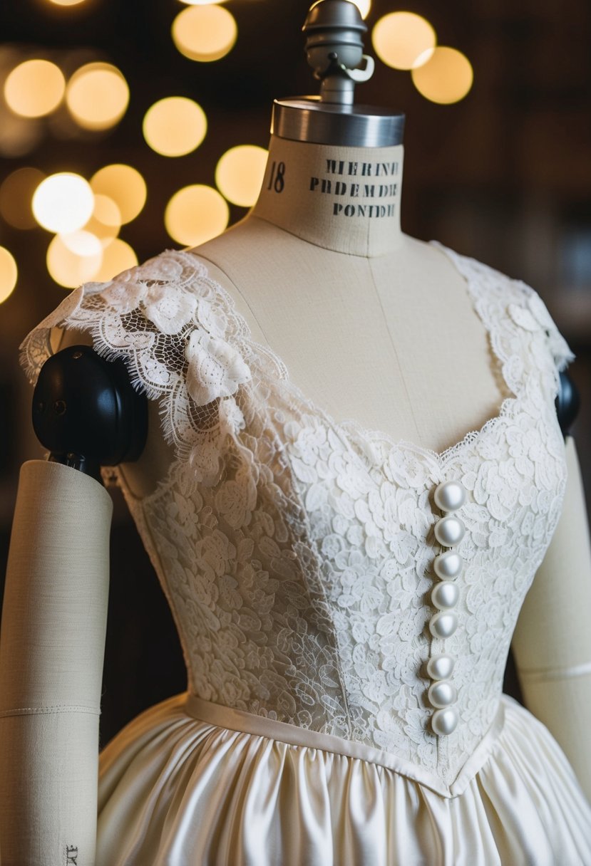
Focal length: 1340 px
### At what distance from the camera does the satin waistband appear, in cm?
111.2 cm.

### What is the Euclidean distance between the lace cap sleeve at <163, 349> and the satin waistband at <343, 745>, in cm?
36.0 cm.

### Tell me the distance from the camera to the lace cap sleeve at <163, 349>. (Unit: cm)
110.8 cm.

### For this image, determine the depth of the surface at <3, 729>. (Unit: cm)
106.9 cm.

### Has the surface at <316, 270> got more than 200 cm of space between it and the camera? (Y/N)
N.

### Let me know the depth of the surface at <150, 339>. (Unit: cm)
110.2 cm.

